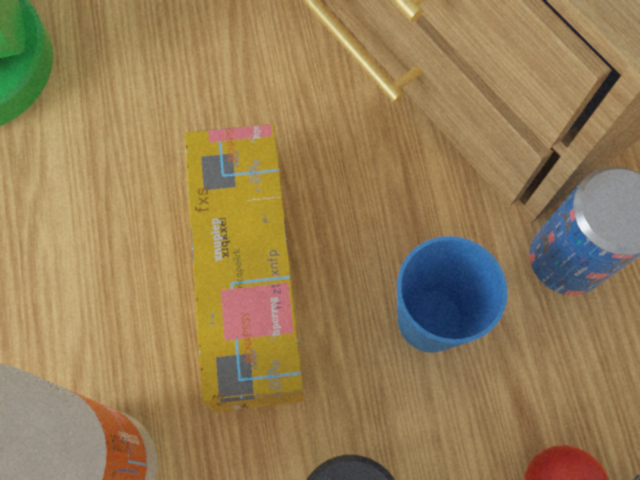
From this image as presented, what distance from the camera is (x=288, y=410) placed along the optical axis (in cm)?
59.9

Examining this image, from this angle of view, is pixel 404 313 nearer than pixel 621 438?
Yes

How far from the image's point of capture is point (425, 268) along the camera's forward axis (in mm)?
580

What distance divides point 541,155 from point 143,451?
0.356 meters

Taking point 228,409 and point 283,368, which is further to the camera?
point 228,409

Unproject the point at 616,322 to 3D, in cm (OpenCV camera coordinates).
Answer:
(24.4, 6.8, 62.5)

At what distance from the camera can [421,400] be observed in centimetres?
60.3

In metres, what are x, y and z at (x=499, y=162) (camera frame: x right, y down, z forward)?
(0.143, -0.062, 0.605)

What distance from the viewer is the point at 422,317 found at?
62.0 centimetres

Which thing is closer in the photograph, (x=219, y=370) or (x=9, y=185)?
(x=219, y=370)

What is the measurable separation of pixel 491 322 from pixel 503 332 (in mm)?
104

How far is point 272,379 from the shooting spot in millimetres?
536

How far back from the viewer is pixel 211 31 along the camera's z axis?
708 millimetres

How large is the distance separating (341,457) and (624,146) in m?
0.363

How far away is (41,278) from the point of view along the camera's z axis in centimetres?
63.1

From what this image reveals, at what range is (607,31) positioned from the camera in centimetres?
43.4

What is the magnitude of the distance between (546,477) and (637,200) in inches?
8.08

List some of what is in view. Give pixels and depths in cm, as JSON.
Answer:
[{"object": "cup", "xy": [449, 294], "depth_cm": 62.1}, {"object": "can", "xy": [590, 233], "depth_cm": 52.1}]
